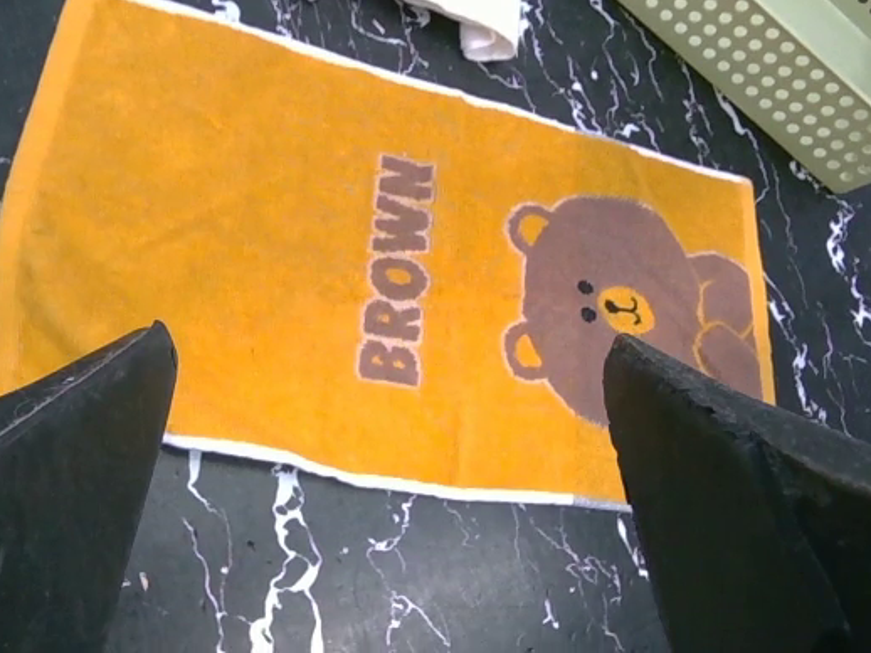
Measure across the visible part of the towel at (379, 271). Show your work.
Actual size ≈ 49.3 cm
Opposite edges: (9, 182), (769, 366)
Size in pixels = sqrt((769 - 9)^2 + (366 - 182)^2) = 782 px
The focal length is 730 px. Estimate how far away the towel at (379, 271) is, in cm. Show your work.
Depth = focal length * actual size / size in pixels = 730 * 49.3 / 782 = 46.0 cm
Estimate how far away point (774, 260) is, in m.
0.55
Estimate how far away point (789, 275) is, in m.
0.55
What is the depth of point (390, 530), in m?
0.38
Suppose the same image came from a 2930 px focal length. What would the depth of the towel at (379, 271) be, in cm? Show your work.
Depth = focal length * actual size / size in pixels = 2930 * 49.3 / 782 = 184.7 cm
